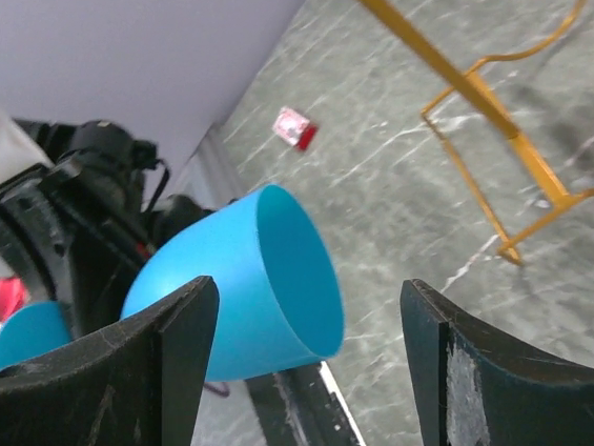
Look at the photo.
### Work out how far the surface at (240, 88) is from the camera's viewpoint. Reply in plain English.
The surface at (240, 88) has a depth from the camera of 775 mm.

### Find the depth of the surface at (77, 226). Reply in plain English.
Along the camera's viewing axis, the surface at (77, 226) is 293 mm out.

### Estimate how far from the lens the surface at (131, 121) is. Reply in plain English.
Along the camera's viewing axis, the surface at (131, 121) is 748 mm out.

